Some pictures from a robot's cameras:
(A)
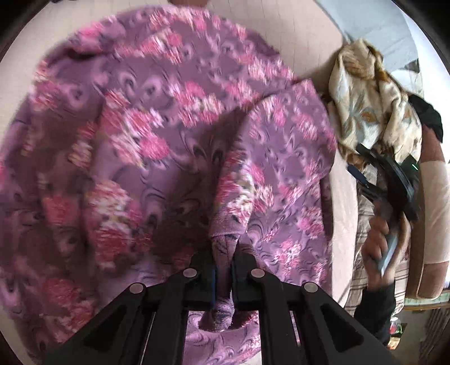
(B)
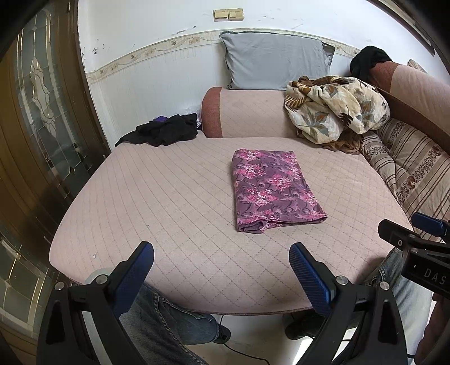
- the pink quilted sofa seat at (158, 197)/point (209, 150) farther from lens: Point (209, 150).
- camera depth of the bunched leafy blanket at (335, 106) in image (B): 21.3 inches.
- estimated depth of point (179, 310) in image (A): 2.0 inches.
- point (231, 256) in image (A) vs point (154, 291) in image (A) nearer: Point (154, 291) in image (A).
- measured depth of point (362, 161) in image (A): 16.7 inches.
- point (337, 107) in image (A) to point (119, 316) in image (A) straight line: 19.7 inches.
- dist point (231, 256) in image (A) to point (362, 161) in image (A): 22.9 inches.
